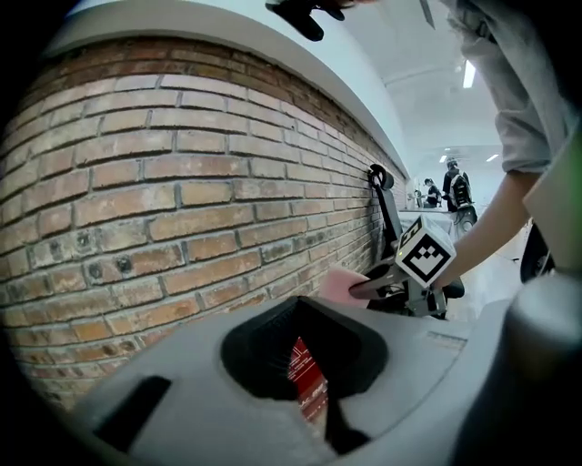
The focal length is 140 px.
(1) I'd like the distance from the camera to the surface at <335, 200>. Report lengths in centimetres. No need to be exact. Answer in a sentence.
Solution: The surface at <335, 200> appears at a camera distance of 58cm.
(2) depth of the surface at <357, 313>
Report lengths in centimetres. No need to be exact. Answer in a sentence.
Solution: Along the camera's viewing axis, the surface at <357, 313> is 8cm out.
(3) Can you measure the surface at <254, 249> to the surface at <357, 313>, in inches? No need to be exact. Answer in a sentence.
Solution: The distance from the surface at <254, 249> to the surface at <357, 313> is 12in.
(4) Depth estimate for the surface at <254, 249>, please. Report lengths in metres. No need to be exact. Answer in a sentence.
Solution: The range from the camera to the surface at <254, 249> is 0.35m.
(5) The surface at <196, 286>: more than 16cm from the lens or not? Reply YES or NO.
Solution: YES
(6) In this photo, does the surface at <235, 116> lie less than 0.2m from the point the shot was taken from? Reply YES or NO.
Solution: NO
